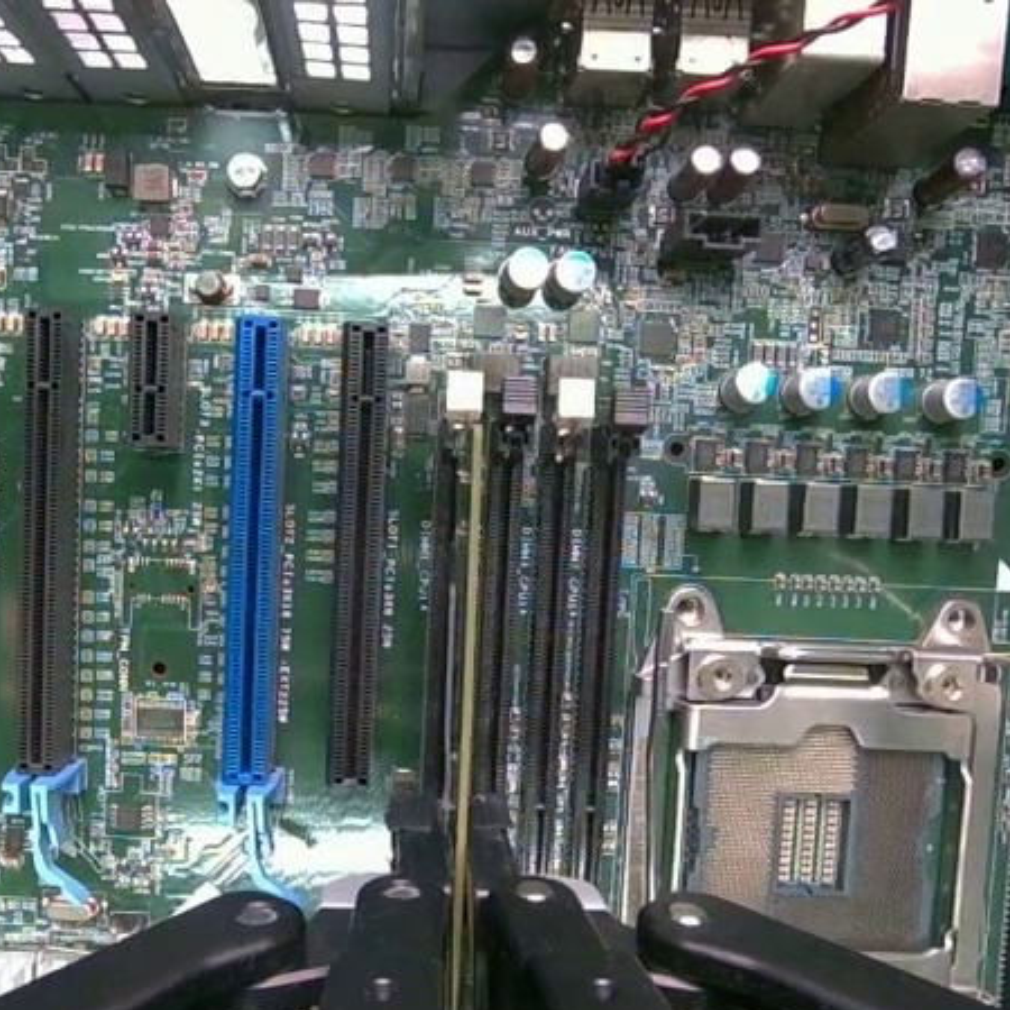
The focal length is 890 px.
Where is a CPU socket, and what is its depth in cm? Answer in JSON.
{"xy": [818, 831], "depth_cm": 18.1}
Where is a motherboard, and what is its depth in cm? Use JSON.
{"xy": [155, 562], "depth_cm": 17.9}
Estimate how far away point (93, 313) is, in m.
0.177
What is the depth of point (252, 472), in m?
0.171
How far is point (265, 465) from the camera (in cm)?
17.1
